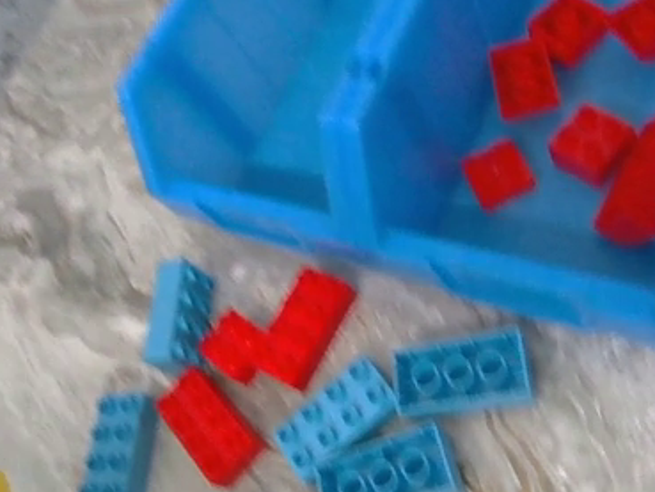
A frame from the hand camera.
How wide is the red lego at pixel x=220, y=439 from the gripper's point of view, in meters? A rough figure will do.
Probably around 0.03 m.

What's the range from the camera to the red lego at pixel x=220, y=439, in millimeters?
368 mm.

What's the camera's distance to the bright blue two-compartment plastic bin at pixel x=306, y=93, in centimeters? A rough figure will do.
48 cm from the camera.

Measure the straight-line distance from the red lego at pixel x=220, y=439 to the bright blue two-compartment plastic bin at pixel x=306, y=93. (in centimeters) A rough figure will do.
About 24 cm.

